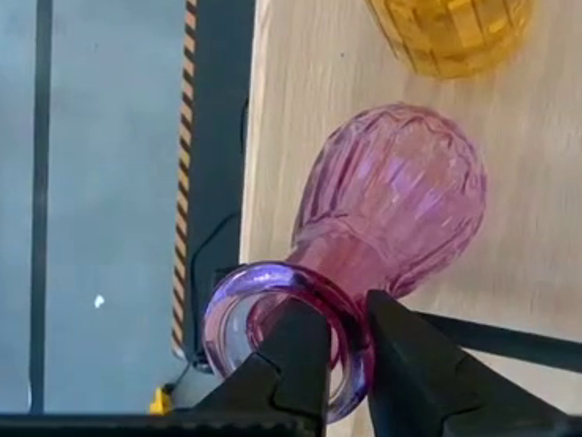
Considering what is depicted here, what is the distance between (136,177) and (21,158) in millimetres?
521

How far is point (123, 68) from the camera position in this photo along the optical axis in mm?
1592

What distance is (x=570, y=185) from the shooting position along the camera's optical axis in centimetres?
21.5

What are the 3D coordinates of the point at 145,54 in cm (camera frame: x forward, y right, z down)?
(155.2, -43.5, -49.3)

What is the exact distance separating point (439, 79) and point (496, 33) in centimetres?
4.6

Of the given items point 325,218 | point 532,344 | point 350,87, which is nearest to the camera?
point 325,218

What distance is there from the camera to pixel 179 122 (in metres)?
1.51

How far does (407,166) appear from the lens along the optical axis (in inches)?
5.76

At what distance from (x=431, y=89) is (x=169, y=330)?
1.45 m

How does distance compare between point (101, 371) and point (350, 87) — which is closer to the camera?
point (350, 87)

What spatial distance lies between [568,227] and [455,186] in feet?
0.33

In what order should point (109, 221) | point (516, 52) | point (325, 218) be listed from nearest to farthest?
point (325, 218) → point (516, 52) → point (109, 221)

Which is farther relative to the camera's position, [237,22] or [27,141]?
[27,141]

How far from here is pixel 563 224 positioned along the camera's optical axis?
216 millimetres

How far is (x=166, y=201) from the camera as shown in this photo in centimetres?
154.2

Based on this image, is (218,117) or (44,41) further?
(44,41)

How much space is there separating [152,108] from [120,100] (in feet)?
0.42

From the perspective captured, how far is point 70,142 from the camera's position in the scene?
170.3 cm

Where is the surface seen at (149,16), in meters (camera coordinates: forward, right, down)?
(1.543, -0.424, -0.604)

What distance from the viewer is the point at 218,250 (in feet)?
4.77

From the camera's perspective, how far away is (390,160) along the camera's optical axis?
0.15 metres

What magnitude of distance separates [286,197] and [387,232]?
13.6cm

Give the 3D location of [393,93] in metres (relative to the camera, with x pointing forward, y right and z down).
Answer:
(0.244, 0.049, -0.060)
